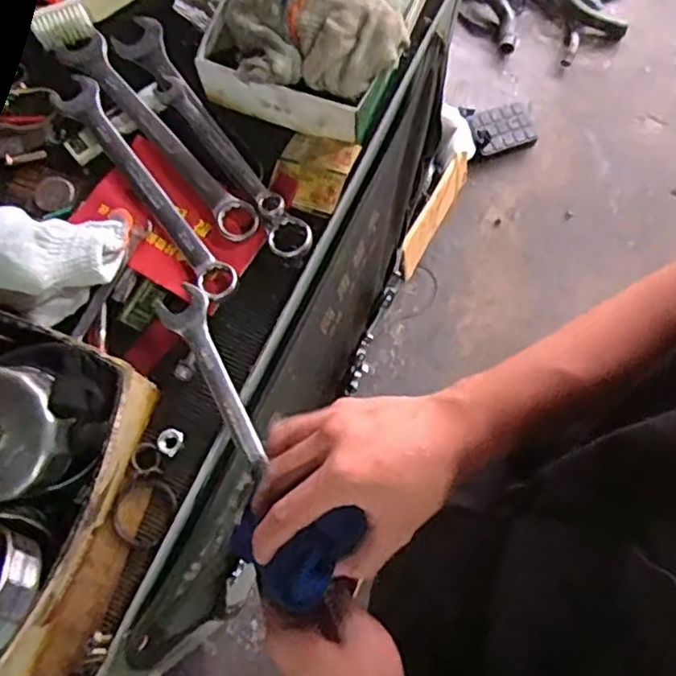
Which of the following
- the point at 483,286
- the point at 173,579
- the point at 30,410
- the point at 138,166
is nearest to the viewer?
the point at 30,410

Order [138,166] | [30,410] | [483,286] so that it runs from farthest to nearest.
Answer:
[483,286] > [138,166] > [30,410]

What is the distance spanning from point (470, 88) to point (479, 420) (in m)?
1.519

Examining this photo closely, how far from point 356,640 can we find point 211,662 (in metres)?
1.071

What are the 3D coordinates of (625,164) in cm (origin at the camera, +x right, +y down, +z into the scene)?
(75.2, -45.3, 166.2)

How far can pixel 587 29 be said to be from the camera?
1776 millimetres

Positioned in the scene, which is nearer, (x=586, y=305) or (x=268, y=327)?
(x=268, y=327)

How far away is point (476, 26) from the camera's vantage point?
5.758 ft

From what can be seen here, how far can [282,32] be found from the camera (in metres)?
0.487

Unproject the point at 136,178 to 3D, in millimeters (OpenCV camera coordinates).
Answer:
(-162, -129, 512)

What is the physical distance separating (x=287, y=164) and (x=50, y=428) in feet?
0.915

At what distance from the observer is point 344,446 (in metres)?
0.368

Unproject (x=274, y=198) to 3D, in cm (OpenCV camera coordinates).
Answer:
(-5.0, -11.0, 50.0)

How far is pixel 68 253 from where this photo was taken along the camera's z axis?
1.461ft

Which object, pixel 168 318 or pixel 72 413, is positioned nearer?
pixel 72 413

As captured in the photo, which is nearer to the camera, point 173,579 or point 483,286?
point 173,579

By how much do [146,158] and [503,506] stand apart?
1.270 feet

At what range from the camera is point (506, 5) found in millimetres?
1762

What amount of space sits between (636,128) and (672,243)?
0.340 m

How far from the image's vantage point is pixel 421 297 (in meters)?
1.554

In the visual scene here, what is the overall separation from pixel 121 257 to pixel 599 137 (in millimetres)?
1553

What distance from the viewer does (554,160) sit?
5.424 ft

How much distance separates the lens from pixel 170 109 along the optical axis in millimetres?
534
